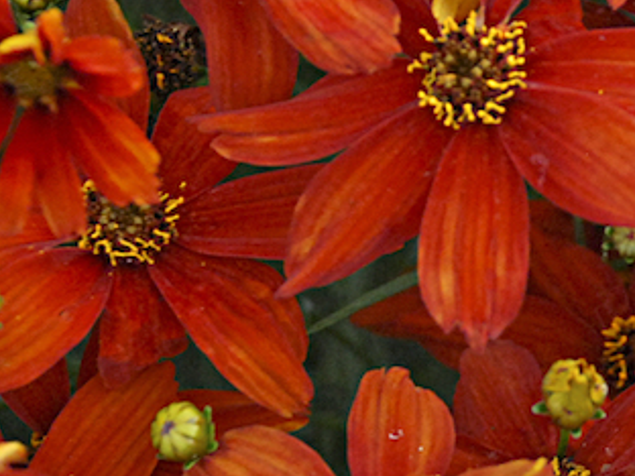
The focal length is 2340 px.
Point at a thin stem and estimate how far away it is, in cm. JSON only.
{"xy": [365, 302], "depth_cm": 26.0}
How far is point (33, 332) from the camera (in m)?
0.222
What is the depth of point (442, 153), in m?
0.224
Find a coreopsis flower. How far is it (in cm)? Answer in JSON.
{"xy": [491, 147], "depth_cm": 22.4}
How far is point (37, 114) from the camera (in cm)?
21.5
